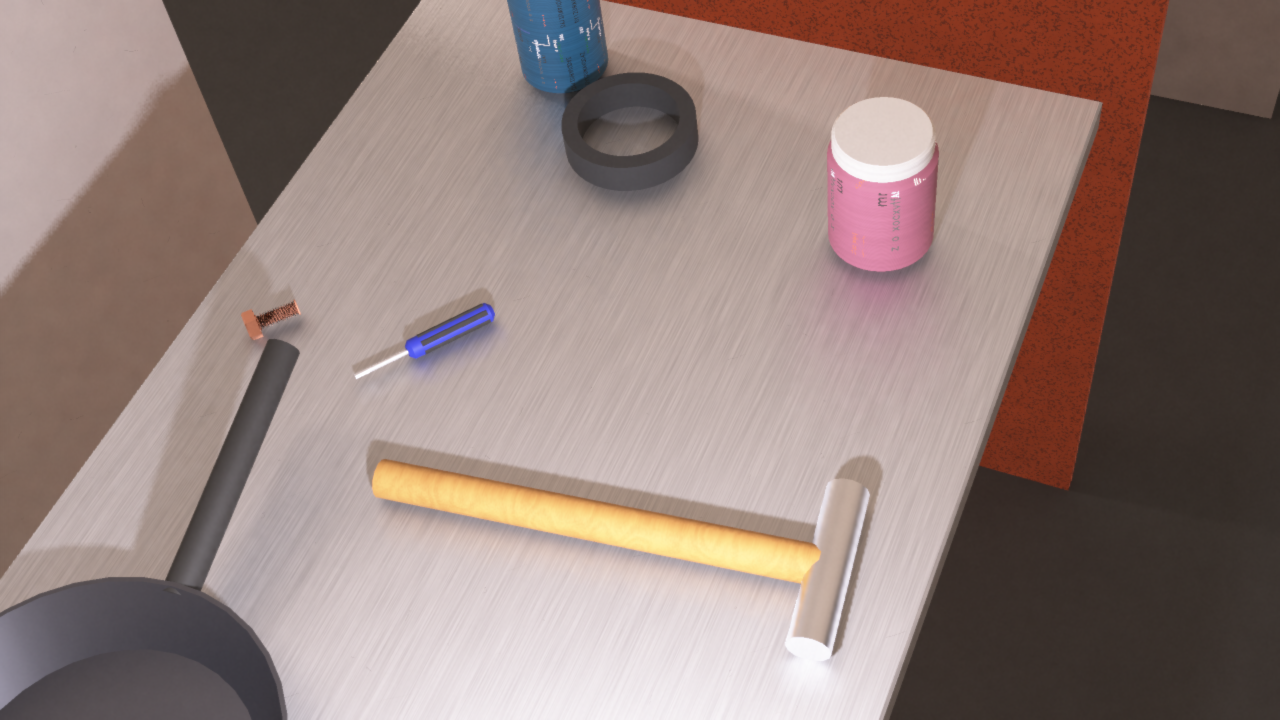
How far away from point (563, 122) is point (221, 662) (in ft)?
1.53

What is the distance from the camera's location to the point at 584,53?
1.22 m

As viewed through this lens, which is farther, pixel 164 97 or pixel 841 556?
pixel 164 97

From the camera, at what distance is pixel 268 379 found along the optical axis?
3.321ft

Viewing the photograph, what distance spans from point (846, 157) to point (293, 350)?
1.226 feet

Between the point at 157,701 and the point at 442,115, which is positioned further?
the point at 442,115

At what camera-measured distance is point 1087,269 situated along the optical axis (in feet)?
5.54

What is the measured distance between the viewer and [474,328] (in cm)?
110.1

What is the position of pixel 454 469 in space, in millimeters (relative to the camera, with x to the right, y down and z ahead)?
(-120, 71, 1041)

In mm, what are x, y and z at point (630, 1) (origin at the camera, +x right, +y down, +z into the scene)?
(-10, -367, 1653)

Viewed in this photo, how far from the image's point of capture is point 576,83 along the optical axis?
1.23 m

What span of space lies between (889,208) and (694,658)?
12.62 inches

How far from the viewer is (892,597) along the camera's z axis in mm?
954

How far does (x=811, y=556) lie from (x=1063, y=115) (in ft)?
1.41

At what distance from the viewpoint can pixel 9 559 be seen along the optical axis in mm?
1573

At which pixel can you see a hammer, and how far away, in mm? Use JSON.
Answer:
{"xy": [666, 536], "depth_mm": 967}

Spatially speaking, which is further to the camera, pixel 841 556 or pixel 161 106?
pixel 161 106

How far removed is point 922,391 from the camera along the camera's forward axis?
1042mm

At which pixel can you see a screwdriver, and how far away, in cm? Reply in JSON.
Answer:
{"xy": [440, 335], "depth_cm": 109.3}
